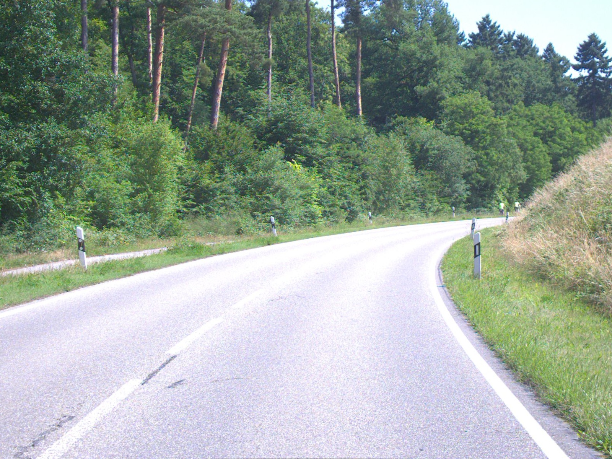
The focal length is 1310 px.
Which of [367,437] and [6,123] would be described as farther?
[6,123]

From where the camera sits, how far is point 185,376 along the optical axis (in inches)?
449

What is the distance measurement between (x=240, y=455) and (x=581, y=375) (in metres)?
3.73

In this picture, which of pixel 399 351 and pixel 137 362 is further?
pixel 399 351

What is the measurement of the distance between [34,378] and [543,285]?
13.2 meters

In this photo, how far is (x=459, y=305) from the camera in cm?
1952

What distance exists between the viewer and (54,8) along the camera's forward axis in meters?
40.7

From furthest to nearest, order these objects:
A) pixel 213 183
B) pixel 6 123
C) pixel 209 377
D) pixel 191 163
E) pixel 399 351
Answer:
pixel 213 183 > pixel 191 163 > pixel 6 123 > pixel 399 351 > pixel 209 377

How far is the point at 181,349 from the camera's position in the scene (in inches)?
529

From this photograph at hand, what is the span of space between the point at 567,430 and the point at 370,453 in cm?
173

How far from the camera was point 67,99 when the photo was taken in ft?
145

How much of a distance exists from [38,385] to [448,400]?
130 inches

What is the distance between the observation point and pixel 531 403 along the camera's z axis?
33.0ft

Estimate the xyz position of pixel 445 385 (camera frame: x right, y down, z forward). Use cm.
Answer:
(118, 131, 1112)

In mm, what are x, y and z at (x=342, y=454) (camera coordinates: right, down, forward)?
(219, 1349, 7927)

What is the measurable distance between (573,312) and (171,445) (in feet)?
33.5

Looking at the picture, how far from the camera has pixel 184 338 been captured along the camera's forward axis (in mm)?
14408

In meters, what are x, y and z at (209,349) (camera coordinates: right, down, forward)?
(-1.00, 1.22, 13.47)

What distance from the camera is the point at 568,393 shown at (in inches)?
385

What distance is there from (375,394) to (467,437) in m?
1.90

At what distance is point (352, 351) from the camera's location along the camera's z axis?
13437 mm

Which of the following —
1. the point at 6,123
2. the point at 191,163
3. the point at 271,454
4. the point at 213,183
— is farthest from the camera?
the point at 213,183
